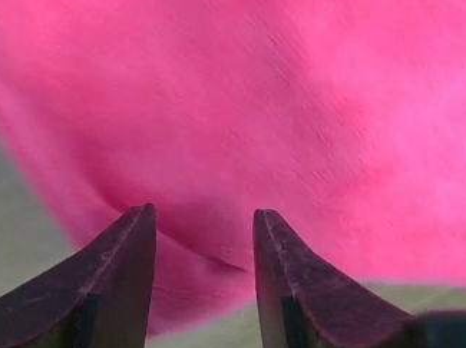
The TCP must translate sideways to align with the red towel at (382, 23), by 0.055 metres to the right.
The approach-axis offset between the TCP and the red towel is 0.060 metres.
